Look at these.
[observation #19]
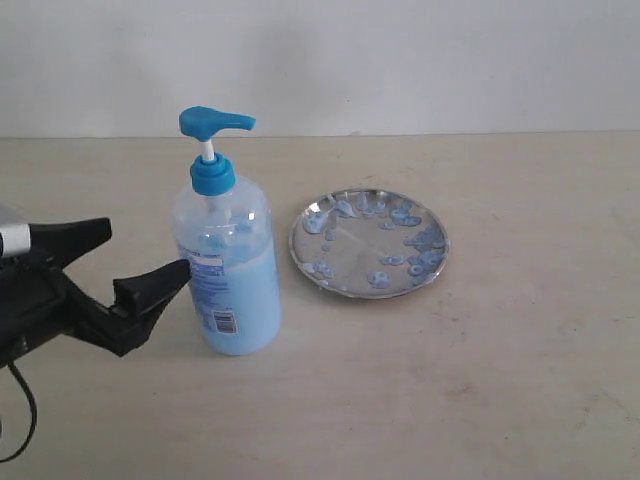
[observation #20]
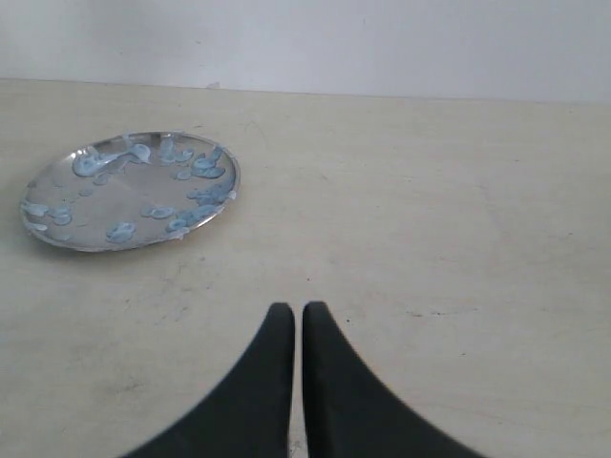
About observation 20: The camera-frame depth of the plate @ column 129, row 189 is 0.471 m.
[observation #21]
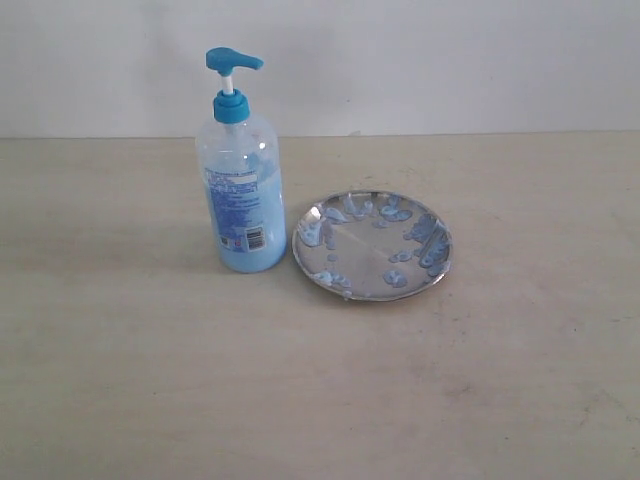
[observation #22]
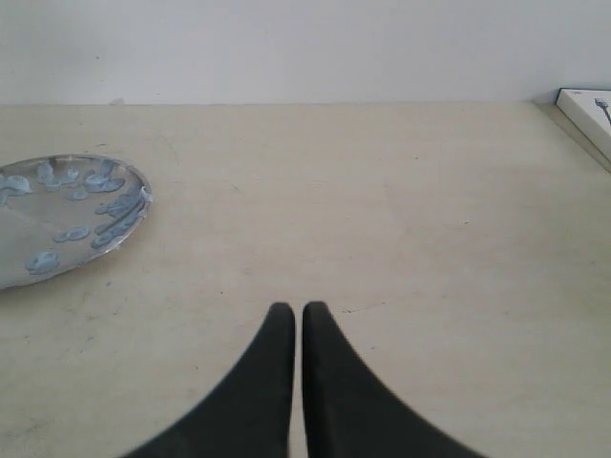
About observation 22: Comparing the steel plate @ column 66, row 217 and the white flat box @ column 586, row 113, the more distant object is the white flat box.
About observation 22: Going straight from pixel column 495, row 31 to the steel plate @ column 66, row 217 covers 0.568 m.
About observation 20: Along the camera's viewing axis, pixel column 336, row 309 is 0.347 m out.
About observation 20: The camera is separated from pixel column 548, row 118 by 0.613 m.
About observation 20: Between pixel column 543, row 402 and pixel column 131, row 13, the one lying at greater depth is pixel column 131, row 13.
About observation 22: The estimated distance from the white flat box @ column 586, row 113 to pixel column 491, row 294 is 0.385 m.
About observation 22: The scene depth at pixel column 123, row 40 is 0.612 m.
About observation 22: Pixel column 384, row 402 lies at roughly 0.074 m from the camera.
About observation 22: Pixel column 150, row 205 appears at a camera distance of 0.466 m.
